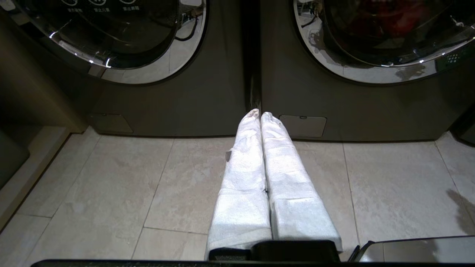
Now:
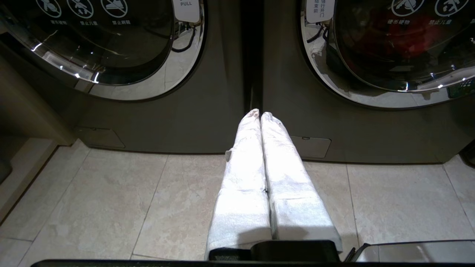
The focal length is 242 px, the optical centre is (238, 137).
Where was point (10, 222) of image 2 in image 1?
[31, 201]
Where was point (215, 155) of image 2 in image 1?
[218, 137]
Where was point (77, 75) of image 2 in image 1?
[90, 60]
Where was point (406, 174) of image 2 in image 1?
[399, 151]
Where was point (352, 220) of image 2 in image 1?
[348, 192]
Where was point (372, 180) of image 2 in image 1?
[367, 157]
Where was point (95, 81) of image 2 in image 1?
[106, 65]
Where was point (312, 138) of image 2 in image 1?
[309, 117]
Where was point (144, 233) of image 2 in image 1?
[153, 208]
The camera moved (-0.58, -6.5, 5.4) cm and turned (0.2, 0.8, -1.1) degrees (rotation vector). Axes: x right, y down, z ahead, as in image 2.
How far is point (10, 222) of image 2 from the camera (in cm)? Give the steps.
In image 1: (31, 201)
Lens distortion: small
With the camera's turn undone = (31, 201) rotated by (-0.2, -0.8, 1.1) degrees = (24, 199)
Parallax in y = 199 - 222 = -23 px
Pixels from centre = 199 - 137 = 62 px
Depth = (focal length * move down - pixels from centre * move ahead) / parallax = (242 * (-6.5) - 62 * 5.4) / (-23) = (-1573 - 334.8) / (-23) = -1907.8 / (-23) = 82.9 cm
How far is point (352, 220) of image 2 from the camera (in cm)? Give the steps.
In image 1: (348, 192)
Lens distortion: small
With the camera's turn undone = (348, 192) rotated by (-0.2, -0.8, 1.1) degrees = (343, 195)
Parallax in y = 195 - 220 = -25 px
Pixels from centre = 195 - 137 = 58 px
Depth = (focal length * move down - pixels from centre * move ahead) / parallax = (242 * (-6.5) - 58 * 5.4) / (-25) = (-1573 - 313.2) / (-25) = -1886.2 / (-25) = 75.4 cm
